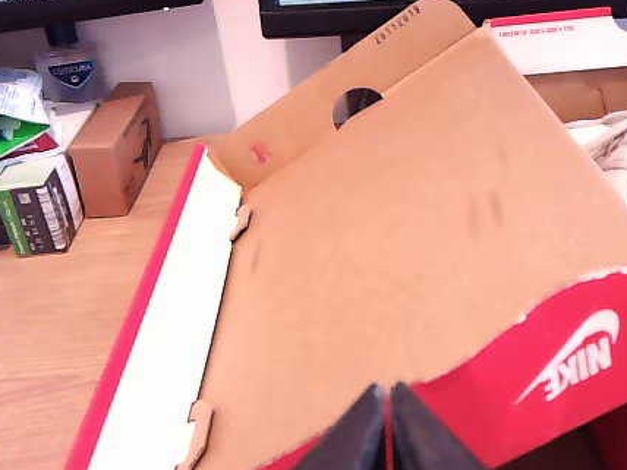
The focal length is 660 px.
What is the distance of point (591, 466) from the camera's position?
257mm

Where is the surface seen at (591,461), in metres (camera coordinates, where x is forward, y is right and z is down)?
(0.260, 0.113, 0.093)

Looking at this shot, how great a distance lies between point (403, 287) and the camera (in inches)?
10.21

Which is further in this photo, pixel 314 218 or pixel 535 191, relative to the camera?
pixel 314 218

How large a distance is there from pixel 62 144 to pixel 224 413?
0.895ft

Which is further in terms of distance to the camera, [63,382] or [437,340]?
[63,382]

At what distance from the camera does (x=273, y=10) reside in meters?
0.48

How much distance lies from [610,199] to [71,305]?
303mm

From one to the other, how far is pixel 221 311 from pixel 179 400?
0.07 m

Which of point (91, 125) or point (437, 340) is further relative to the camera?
point (91, 125)

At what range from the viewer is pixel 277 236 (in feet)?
1.28

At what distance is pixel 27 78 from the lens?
49.8 cm

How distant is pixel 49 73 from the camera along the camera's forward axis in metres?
0.57

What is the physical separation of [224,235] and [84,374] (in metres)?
0.12

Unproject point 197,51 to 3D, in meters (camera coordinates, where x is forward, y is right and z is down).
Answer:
(0.592, -0.099, -0.158)

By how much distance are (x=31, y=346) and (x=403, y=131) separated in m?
0.23

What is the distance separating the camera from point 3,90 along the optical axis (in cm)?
46.7

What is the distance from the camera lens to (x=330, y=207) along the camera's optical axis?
1.215 feet

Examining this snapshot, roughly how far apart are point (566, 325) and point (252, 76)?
498 mm

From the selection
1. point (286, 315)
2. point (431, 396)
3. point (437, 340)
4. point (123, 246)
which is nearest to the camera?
point (431, 396)

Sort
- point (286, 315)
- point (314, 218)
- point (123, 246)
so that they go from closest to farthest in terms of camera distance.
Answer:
point (286, 315), point (314, 218), point (123, 246)

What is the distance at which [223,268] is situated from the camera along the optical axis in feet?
1.29

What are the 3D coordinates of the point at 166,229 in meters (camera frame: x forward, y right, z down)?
(0.382, -0.082, -0.003)
